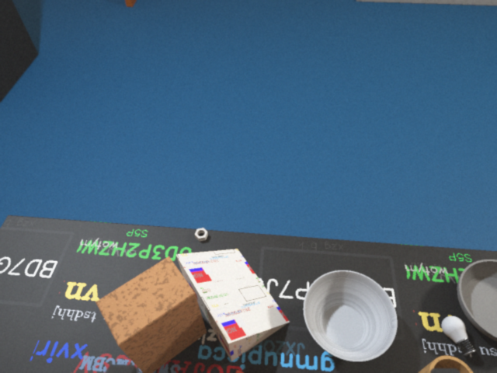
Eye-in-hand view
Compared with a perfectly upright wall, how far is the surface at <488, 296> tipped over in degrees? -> 90
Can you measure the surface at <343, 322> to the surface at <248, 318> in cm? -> 9.8
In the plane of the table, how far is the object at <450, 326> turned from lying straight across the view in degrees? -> 73
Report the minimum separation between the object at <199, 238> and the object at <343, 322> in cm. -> 13.5
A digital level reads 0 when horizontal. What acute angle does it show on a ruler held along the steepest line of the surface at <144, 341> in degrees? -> 90
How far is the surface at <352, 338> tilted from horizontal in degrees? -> 0
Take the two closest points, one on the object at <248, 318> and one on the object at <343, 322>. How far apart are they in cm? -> 2.7
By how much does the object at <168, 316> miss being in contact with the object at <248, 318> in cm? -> 0.7
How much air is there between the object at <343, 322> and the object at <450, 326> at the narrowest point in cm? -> 5.7
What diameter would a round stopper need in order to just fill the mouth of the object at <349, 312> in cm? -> 8.2
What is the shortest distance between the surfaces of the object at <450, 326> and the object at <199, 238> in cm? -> 25.8
